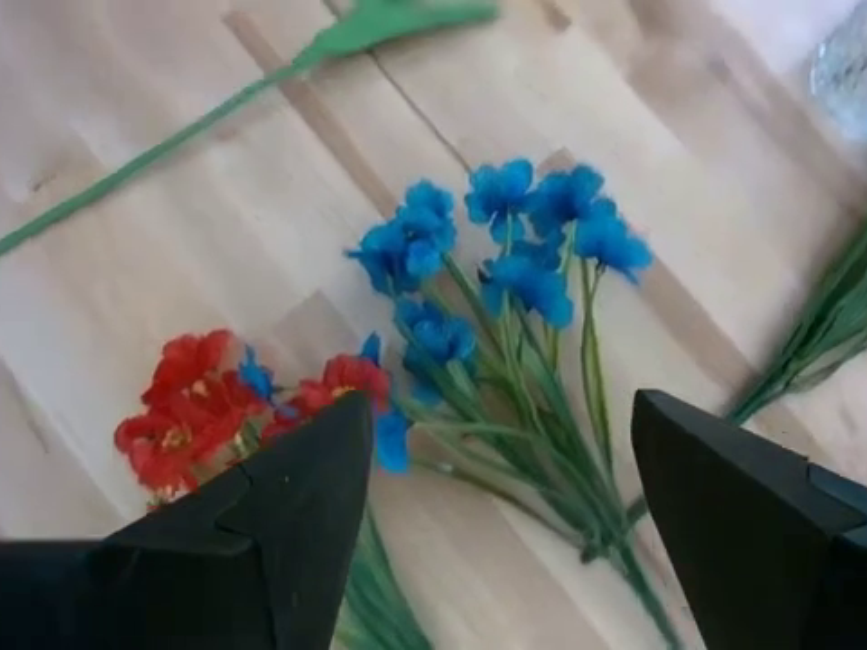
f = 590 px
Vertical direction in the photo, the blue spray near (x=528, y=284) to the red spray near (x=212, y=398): down.
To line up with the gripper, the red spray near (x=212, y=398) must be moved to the right in this image.
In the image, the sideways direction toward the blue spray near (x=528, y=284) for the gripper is right.
